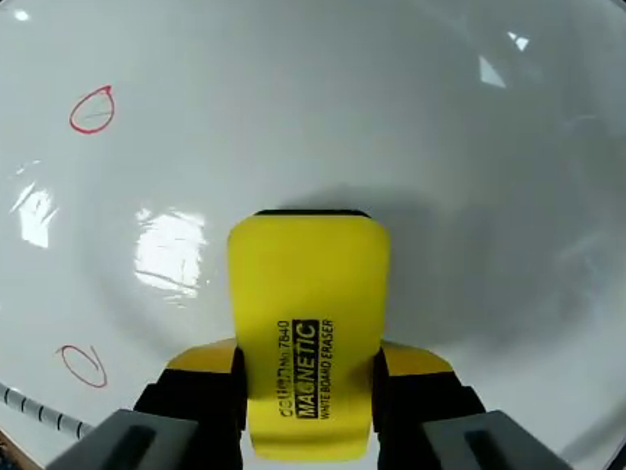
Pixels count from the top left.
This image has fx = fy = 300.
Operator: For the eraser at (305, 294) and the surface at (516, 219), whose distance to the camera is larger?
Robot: The surface at (516, 219)
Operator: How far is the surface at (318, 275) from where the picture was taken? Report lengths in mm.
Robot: 85 millimeters
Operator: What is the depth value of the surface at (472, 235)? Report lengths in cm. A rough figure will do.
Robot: 12 centimeters
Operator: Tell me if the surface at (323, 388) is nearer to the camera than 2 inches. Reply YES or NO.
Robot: NO
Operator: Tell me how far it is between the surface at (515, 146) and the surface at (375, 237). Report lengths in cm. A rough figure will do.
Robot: 9 centimeters
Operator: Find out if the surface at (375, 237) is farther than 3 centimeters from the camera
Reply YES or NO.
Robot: YES
